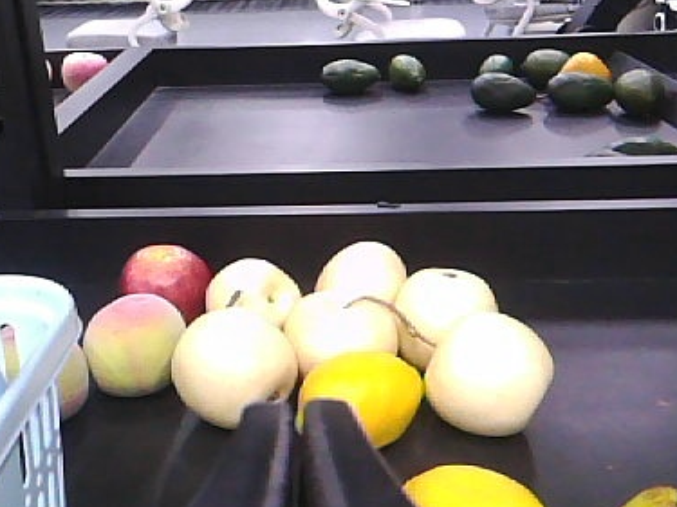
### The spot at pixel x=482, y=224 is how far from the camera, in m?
0.807m

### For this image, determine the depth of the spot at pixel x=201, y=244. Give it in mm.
821mm

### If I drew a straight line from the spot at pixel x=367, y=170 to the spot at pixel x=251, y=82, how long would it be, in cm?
72.6cm

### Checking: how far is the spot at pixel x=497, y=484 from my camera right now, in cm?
46.4cm

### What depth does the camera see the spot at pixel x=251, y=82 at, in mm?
1569mm

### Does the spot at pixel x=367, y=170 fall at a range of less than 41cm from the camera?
no

